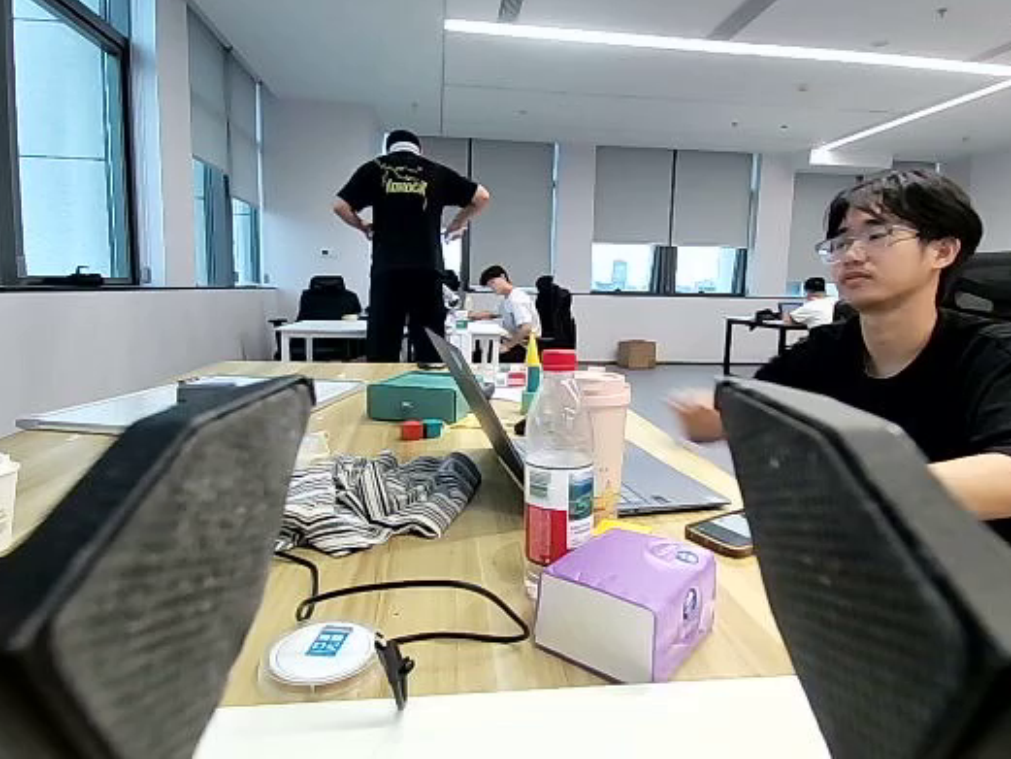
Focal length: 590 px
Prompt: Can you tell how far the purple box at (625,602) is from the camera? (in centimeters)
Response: 38 cm

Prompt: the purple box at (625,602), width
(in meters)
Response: 0.13 m

